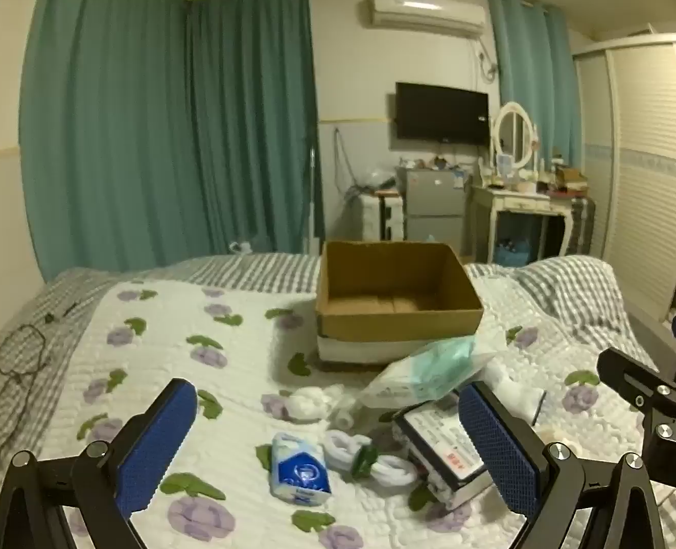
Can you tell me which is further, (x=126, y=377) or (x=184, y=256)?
(x=184, y=256)

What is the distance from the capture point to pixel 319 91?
2.013 m

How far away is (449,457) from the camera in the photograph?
0.241 meters

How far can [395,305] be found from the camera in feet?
1.802

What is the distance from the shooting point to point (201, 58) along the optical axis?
1.821m

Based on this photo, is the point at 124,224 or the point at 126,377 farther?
the point at 124,224

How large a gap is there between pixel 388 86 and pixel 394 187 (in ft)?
2.685

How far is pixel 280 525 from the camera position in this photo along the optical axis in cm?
18.7

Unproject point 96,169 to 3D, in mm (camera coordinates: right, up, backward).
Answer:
(-1053, 486, -1030)

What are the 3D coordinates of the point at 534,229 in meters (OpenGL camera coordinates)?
(1.639, 0.395, -2.242)

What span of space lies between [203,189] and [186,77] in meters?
0.919

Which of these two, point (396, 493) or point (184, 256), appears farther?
point (184, 256)

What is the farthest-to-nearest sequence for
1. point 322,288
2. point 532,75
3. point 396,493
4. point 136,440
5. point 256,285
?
point 532,75, point 256,285, point 322,288, point 396,493, point 136,440

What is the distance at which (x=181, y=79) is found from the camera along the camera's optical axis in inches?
69.09

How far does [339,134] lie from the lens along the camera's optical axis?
212.0cm

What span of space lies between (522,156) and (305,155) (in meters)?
1.709

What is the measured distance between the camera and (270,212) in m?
2.337

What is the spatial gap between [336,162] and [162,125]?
1238mm

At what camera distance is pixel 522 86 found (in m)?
1.851

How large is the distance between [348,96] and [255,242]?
1273mm

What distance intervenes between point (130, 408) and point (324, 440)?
0.213 metres

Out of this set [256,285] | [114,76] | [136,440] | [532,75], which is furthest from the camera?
[532,75]

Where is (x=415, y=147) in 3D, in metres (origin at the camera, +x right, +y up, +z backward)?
(0.569, 0.931, -2.125)
